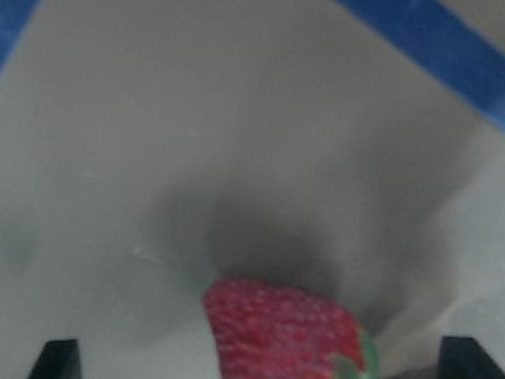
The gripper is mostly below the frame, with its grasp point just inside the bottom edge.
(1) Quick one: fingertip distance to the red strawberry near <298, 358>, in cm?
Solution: 3.7 cm
